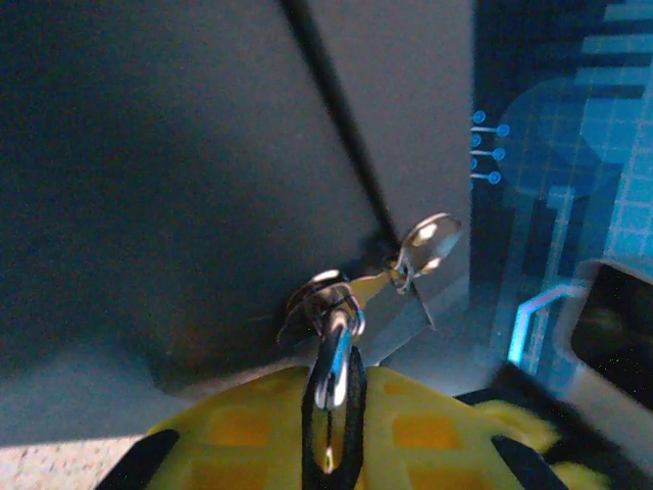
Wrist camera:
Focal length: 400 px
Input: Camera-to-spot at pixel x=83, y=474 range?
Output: Approx. 17.7 cm
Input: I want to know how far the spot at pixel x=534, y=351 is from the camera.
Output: Approx. 62.4 cm
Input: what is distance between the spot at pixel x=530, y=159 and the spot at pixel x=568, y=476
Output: Approx. 58.6 cm
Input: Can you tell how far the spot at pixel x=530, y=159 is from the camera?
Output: Approx. 61.5 cm
